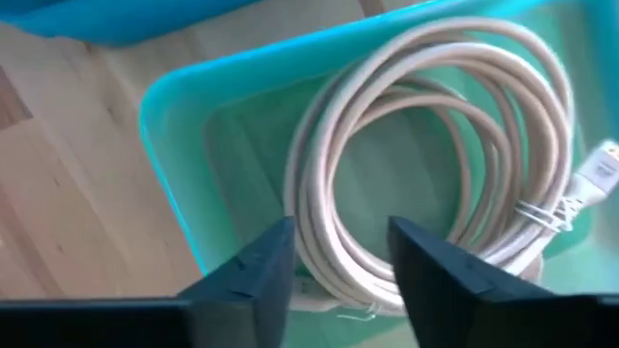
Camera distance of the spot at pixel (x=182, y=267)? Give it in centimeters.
Approximately 18.4 cm
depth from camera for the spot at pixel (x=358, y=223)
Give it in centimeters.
Approximately 19.6 cm
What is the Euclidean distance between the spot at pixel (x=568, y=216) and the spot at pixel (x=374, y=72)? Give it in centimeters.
Approximately 12.7 cm
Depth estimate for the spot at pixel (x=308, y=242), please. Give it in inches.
Approximately 6.0 in
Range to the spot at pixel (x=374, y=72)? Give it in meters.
Approximately 0.136 m
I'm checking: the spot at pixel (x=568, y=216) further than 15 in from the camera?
No
